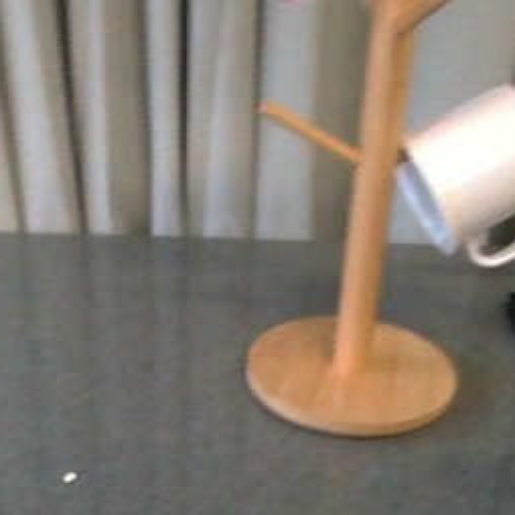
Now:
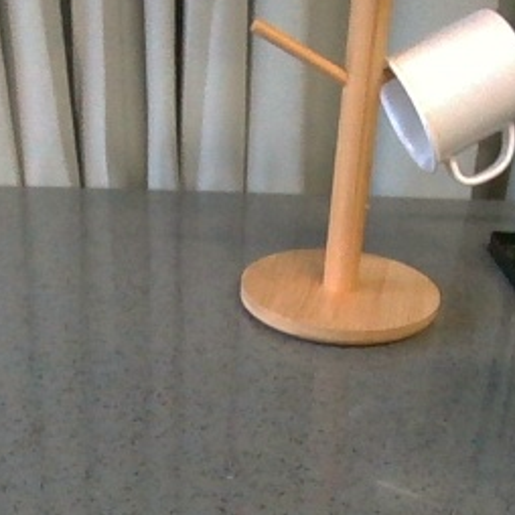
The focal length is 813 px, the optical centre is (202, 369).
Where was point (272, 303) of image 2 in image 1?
[281, 387]
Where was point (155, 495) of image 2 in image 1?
out of view
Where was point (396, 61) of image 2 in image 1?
[412, 143]
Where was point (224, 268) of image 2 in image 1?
[230, 337]
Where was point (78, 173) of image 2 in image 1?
[79, 216]
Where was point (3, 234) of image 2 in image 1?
[1, 292]
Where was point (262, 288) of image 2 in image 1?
[270, 369]
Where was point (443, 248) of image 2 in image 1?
[457, 308]
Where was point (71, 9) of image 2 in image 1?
[72, 54]
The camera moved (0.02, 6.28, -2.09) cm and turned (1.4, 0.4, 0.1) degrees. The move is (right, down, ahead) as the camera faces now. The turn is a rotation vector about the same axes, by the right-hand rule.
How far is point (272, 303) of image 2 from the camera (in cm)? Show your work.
Same point in image 1: (281, 387)
Lens distortion: small
Corrected for the turn = (281, 387) rotated by (-1.4, -0.4, -0.1) degrees = (275, 407)
Parallax in y = 407 - 303 = 104 px
Pixels from centre = 407 - 369 = 38 px
Depth = (focal length × move down - pixels from centre × move ahead) / parallax = (813 × 6.28 - 38 × (-2.09)) / 104 = (5105.64 - (-79.42)) / 104 = 5185.06 / 104 = 49.9 cm
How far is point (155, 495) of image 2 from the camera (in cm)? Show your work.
Same point in image 1: out of view, so can't triangulate
Depth ≈ 35.2 cm
